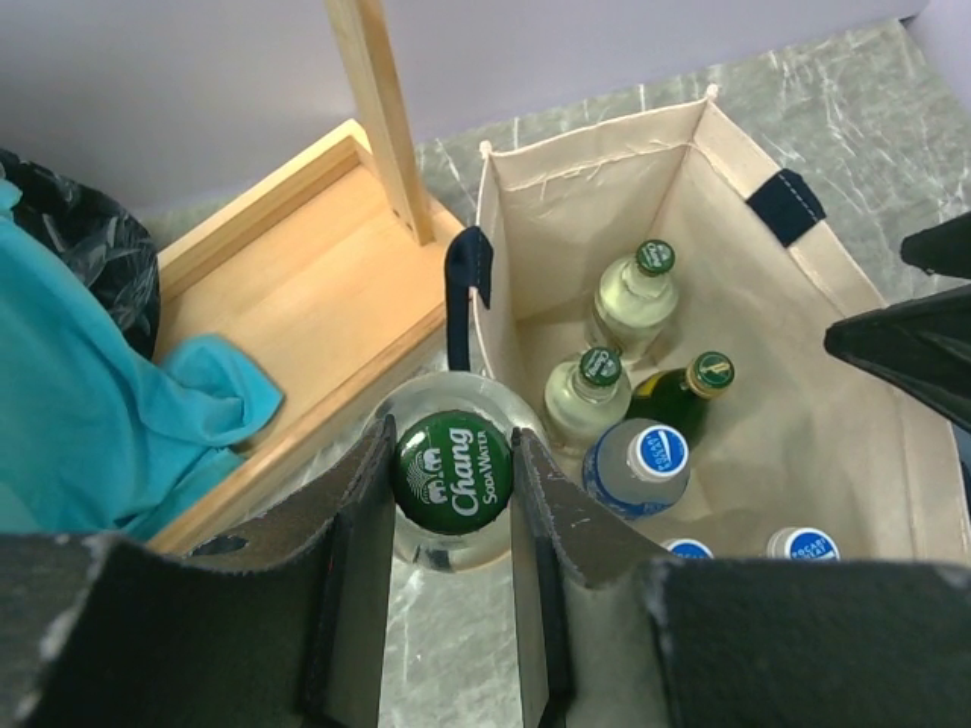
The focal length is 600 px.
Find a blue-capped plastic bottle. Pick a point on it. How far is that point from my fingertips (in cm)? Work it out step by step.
Where the fingertips would meet: at (459, 438), depth ≈ 14.9 cm
Blue-capped plastic bottle: at (634, 469), depth ≈ 34.7 cm
Forward = object depth - fingertip depth = 34.7 - 14.9 = 19.8 cm
Right of the fingertips ≈ 9.4 cm
Down from the fingertips ≈ 4.2 cm
Straight-line distance = √(forward² + right² + down²) = √(19.8² + 9.4² + 4.2²) = 22.3 cm
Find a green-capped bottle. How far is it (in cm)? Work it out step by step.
Position in the image: (634, 299)
Edges: (601, 280), (671, 313)
Span in the image = √((671 - 601)² + (313 - 280)²) = 77 px
Physical span ≈ 5.9 cm
Distance = focal length · physical span / span in the image = 600 · 5.9 / 77 = 46.0 cm
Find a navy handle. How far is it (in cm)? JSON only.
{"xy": [471, 251], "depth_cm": 32.1}
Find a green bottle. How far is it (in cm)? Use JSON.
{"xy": [672, 398], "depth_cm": 41.1}
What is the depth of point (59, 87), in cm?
48.3
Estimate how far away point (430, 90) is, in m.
0.600
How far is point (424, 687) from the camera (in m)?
0.076
